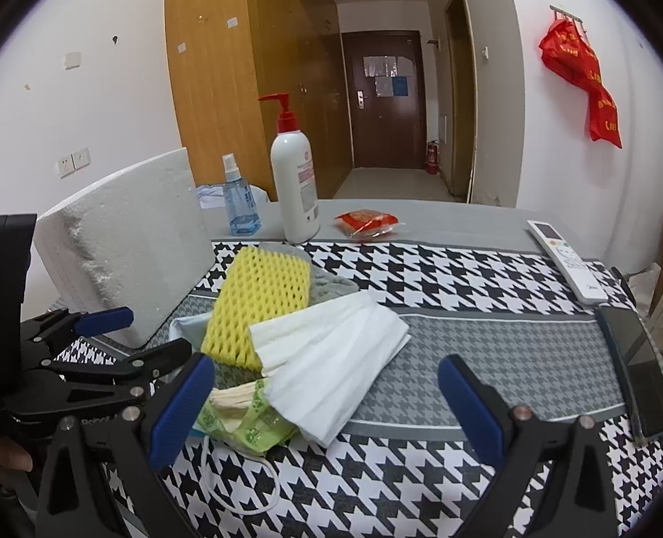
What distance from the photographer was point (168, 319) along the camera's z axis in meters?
0.256

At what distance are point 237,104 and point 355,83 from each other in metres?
2.573

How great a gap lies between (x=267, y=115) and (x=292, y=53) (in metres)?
0.691

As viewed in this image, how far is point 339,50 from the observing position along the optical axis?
2.664 m

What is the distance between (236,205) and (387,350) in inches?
12.37

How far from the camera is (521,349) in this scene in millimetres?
180

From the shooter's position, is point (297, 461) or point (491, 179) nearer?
point (297, 461)

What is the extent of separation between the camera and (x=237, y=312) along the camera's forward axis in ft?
0.612

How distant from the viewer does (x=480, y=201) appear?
1620 mm

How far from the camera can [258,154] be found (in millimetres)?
1343

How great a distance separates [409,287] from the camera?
0.871ft

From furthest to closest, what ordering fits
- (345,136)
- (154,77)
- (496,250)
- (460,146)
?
1. (345,136)
2. (460,146)
3. (154,77)
4. (496,250)

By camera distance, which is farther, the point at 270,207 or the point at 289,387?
the point at 270,207

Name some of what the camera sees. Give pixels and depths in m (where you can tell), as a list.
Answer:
- yellow foam net (259, 304)
- green-printed packet (246, 419): 0.131 m
- tall white paper block (127, 251): 0.199 m
- phone (643, 370)
- white pump bottle (295, 185): 0.319 m
- blue spray bottle (239, 203): 0.384 m

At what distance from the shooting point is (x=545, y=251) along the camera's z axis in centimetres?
29.6

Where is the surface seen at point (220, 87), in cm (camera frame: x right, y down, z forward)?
(-59.8, -99.7, 113.9)

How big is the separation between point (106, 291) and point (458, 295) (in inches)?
13.05

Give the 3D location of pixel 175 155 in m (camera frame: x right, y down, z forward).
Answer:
(-0.172, -0.128, 0.245)
